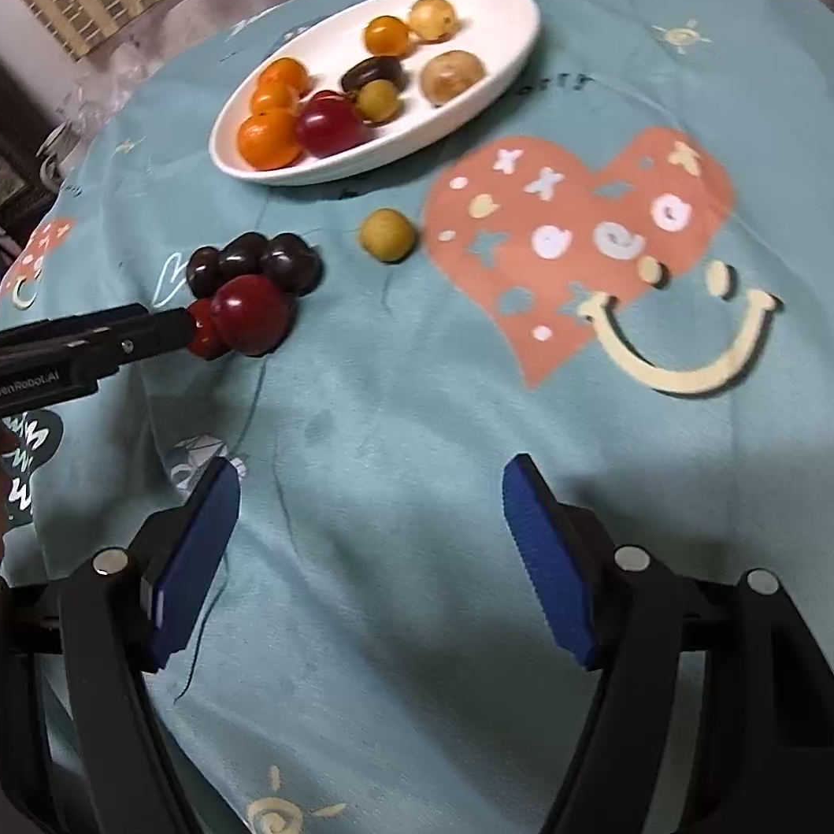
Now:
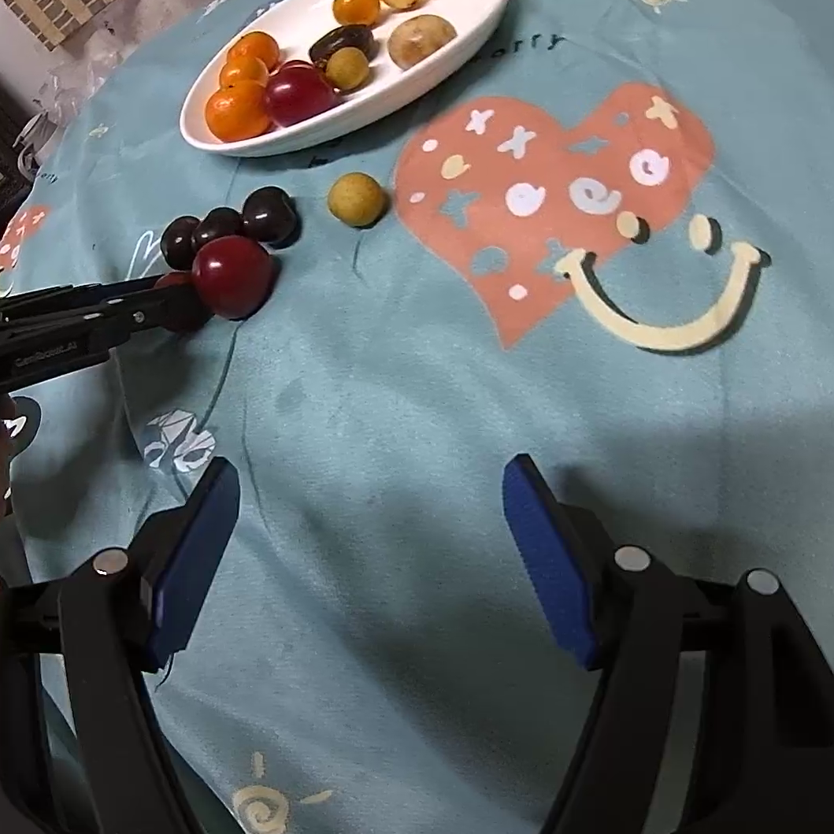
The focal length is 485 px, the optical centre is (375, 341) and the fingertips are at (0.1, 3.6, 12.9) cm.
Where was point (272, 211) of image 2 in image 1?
[289, 253]
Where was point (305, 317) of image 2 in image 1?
[335, 351]
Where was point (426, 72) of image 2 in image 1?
[457, 111]
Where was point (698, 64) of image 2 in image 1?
[722, 108]
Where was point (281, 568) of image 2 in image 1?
[307, 592]
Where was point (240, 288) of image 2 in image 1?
[260, 325]
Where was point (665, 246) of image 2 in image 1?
[683, 291]
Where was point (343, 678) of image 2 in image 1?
[364, 698]
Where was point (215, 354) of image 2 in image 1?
[244, 383]
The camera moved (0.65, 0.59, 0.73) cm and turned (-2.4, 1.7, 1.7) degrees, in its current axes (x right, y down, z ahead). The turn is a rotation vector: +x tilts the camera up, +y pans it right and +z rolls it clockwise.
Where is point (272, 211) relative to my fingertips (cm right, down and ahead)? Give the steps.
Same point in image 1: (289, 253)
Lens distortion: too large to triangulate
Estimated depth ≈ 23.3 cm
Right of the camera ≈ -5.2 cm
Down from the camera ≈ -6.5 cm
From the fingertips = (right, down, depth) − fingertips = (-5.2, -6.5, 23.3) − (0.1, 3.6, 12.9) = (-5.3, -10.1, 10.4) cm
Between the fingers? no
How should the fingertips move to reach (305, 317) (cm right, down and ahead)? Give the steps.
Same point in image 1: (335, 351)
Lens distortion: too large to triangulate
Estimated depth ≈ 21.1 cm
Right of the camera = (x − centre x) × depth ÷ focal length = (305 − 375) × 21.1 ÷ 485 = -3.0 cm
Down from the camera = (y − centre y) × depth ÷ focal length = (317 − 341) × 21.1 ÷ 485 = -1.0 cm
From the fingertips = (right, down, depth) − fingertips = (-3.0, -1.0, 21.1) − (0.1, 3.6, 12.9) = (-3.1, -4.6, 8.2) cm
Between the fingers? no
